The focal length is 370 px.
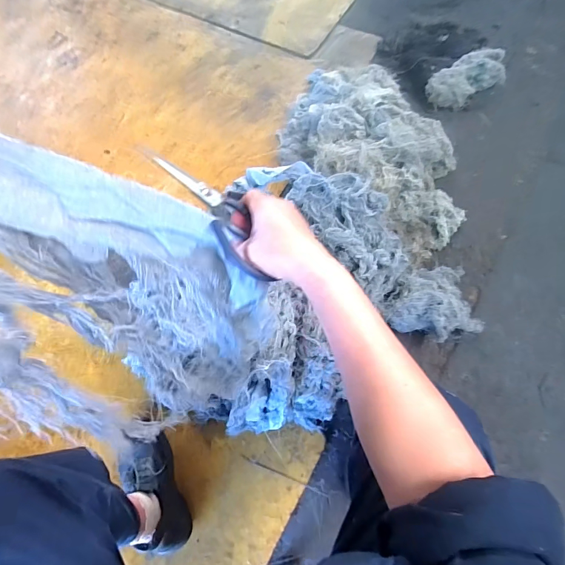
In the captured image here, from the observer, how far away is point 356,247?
30.03 inches

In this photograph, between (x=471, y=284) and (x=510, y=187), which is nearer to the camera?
(x=471, y=284)

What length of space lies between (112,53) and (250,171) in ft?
2.740

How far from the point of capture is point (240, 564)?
73.1 centimetres

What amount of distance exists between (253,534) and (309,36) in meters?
1.447

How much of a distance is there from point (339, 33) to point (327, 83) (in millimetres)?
349

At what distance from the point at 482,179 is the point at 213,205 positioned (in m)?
0.988

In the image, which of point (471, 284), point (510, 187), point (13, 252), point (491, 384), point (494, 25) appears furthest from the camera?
point (494, 25)

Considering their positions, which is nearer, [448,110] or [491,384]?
[491,384]

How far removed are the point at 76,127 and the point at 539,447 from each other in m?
1.481

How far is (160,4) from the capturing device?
1.317m

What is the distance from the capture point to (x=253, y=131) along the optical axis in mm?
1099

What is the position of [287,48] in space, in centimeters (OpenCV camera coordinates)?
(1.5, -78.2, 122.7)

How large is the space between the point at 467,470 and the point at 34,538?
418 mm

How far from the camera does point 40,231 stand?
0.304 metres

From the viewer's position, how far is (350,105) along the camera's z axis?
0.962 m

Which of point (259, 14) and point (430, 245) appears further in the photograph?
point (259, 14)

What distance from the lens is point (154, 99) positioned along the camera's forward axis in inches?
45.86

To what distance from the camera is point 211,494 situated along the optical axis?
2.573 feet

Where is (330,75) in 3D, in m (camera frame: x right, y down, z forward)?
(0.141, -0.615, 1.090)

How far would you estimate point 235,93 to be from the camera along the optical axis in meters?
1.167

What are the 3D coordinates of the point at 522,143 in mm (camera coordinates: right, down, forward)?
(705, -409, 1078)

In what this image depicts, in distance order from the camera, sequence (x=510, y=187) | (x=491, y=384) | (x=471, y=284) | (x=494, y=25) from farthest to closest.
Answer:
(x=494, y=25)
(x=510, y=187)
(x=471, y=284)
(x=491, y=384)
